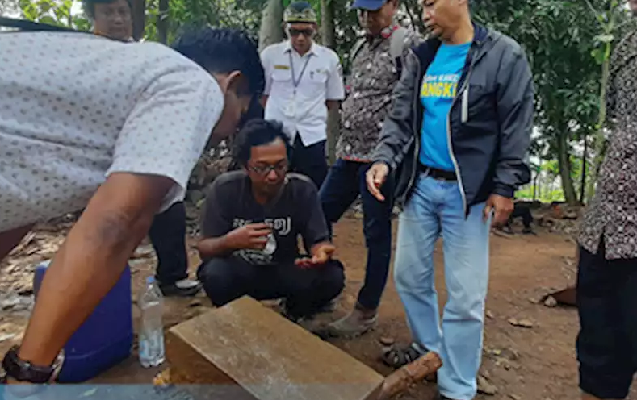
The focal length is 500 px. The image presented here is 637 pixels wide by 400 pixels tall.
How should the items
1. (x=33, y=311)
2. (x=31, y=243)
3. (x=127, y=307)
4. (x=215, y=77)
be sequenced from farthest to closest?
(x=31, y=243) → (x=127, y=307) → (x=215, y=77) → (x=33, y=311)

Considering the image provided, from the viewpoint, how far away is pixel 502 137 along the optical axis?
89.5 inches

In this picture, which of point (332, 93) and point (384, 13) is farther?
point (332, 93)

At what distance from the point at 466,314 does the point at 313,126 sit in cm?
210

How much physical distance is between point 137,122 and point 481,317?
1875mm

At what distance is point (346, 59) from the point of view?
7545 mm

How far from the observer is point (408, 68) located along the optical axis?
8.37 ft

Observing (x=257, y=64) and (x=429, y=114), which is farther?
(x=429, y=114)

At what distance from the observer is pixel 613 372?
1865 millimetres

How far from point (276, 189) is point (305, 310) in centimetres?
84

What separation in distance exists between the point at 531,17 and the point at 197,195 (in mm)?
4888

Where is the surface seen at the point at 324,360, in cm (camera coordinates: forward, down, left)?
(214, 67, -2)

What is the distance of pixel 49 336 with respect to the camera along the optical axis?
922 mm

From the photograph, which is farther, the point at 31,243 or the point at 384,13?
the point at 31,243

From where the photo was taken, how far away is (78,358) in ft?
8.22

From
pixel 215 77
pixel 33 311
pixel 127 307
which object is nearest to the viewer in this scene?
pixel 33 311

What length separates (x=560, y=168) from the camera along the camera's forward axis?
27.6 ft

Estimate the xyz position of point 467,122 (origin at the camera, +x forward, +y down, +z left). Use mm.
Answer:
(2285, -347, -662)

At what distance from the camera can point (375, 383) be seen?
2055 millimetres

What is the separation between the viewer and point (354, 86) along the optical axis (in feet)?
10.8

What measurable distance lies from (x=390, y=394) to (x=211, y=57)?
5.71ft

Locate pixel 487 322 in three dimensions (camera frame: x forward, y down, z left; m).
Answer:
(3.63, 0.85, -1.17)

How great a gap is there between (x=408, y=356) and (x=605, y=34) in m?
2.60
